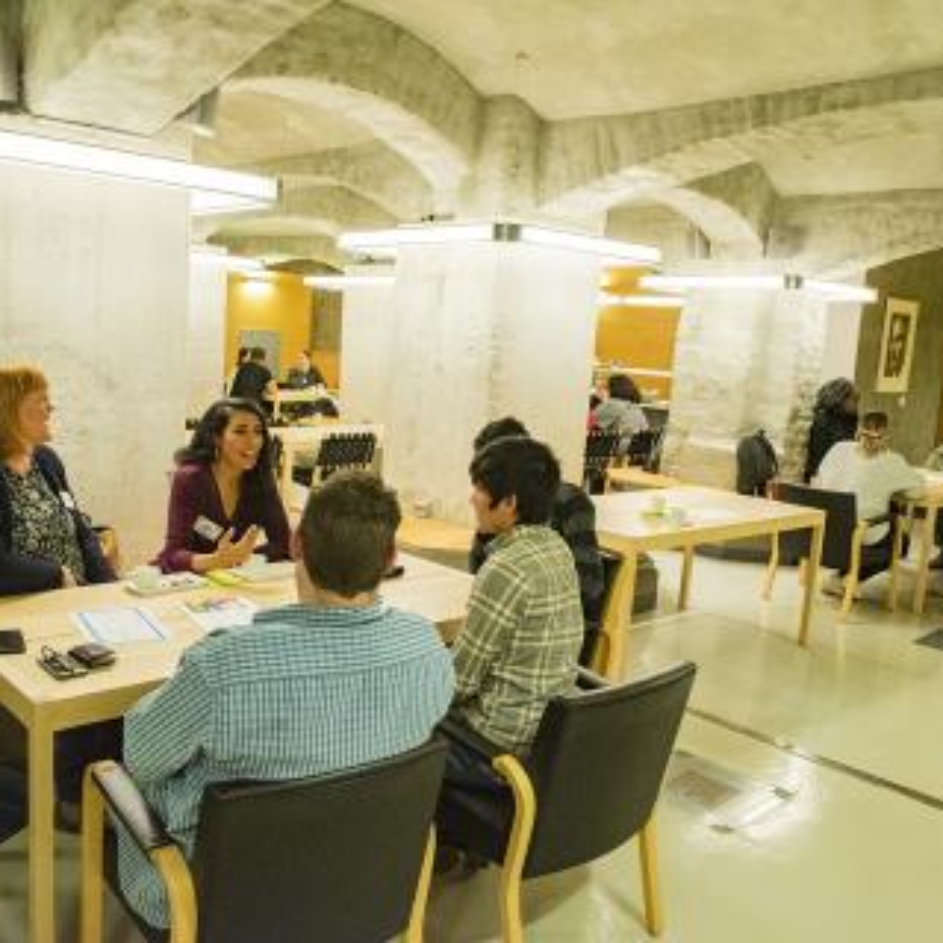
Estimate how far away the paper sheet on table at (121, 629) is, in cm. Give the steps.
Endpoints: (83, 632), (159, 621)
True size ≈ 21.4 cm
Size in pixels = √((159 - 83)² + (632 - 621)²) = 77 px
Focal length ≈ 980 px
Distance from the camera = focal length · true size / size in pixels = 980 · 21.4 / 77 = 272.4 cm
